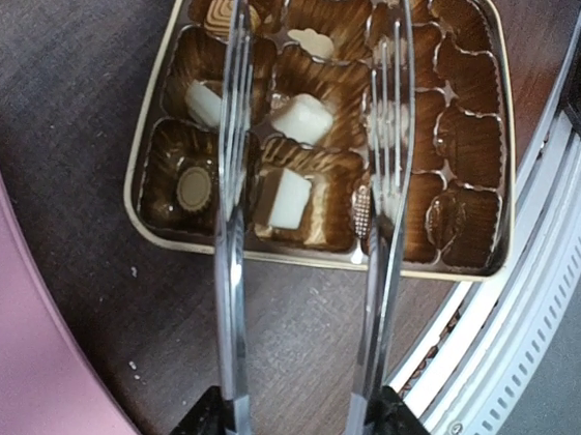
Operator: How far into the scene is the point at (52, 50), counting from the camera in cm? Number only.
Robot: 15.9
Operator: Compute the depth of the point at (298, 143) in camera coordinates. [cm] Number only.
Robot: 14.2
Operator: What's the depth to the point at (415, 270) in cm? Number only.
Robot: 14.0
Operator: Estimate the distance between the camera and the point at (500, 308). [cm] Number only.
Robot: 21.9
Operator: Can you tell me whether the point at (368, 30) or the point at (452, 238) is closer to the camera?
Robot: point at (368, 30)
